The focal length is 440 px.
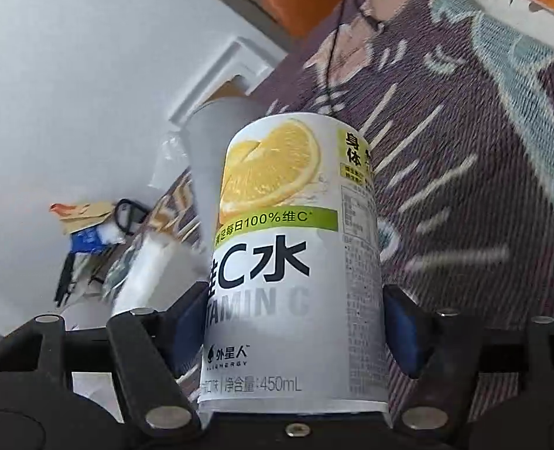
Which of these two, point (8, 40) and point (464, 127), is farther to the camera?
point (8, 40)

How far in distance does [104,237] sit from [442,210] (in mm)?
1811

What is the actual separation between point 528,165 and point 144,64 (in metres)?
1.647

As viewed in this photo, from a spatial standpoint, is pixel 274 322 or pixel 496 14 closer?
pixel 274 322

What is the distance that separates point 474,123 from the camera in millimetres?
217

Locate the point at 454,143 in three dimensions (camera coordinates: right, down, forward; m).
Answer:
(0.099, -0.044, 0.226)

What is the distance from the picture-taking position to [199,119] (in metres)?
0.357

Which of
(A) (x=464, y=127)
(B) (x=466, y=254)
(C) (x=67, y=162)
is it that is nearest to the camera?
(B) (x=466, y=254)

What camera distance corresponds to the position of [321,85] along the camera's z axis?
14.50 inches

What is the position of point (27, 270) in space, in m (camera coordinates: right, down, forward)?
(-1.400, 0.275, 2.157)

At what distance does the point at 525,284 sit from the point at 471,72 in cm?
13.3

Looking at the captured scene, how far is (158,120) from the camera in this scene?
5.703 ft

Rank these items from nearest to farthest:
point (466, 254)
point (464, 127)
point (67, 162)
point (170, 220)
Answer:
point (466, 254) → point (464, 127) → point (170, 220) → point (67, 162)

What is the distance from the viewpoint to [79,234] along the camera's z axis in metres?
1.863

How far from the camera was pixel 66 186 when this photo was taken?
1.880 metres

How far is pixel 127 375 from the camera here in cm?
7.2

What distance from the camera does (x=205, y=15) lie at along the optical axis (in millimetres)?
1478

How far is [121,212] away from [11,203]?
2.065 feet

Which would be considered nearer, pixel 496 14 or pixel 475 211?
pixel 475 211

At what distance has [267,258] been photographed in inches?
4.60

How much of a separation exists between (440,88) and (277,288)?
0.668ft

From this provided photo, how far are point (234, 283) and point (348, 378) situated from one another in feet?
0.130

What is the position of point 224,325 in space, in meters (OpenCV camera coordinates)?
(-0.014, 0.027, 0.115)
